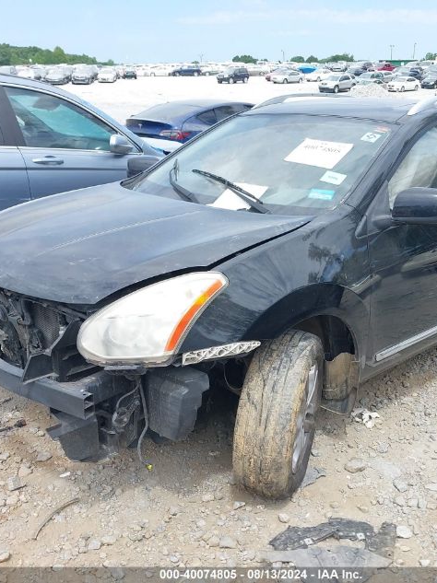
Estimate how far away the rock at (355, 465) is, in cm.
347.9
